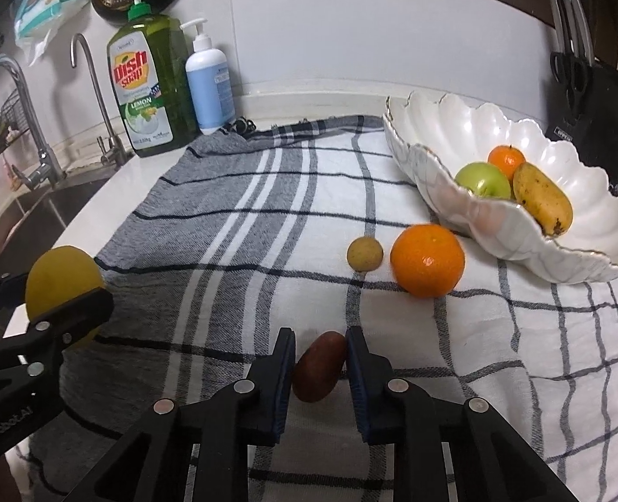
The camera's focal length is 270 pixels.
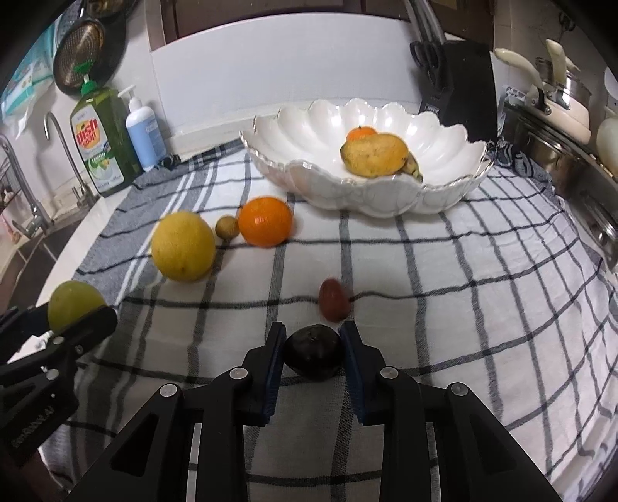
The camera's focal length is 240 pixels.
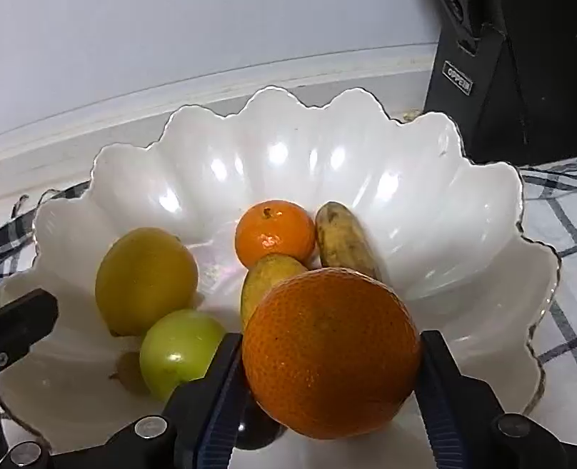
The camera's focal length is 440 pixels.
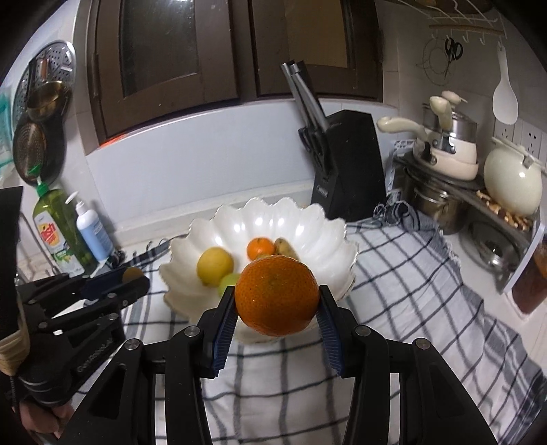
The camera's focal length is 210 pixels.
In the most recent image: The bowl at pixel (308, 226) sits 14.6 inches from the camera.
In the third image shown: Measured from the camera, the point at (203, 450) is 2.8 inches away.
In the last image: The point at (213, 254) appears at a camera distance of 11.9 inches.
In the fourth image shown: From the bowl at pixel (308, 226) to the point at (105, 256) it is 18.3 inches.
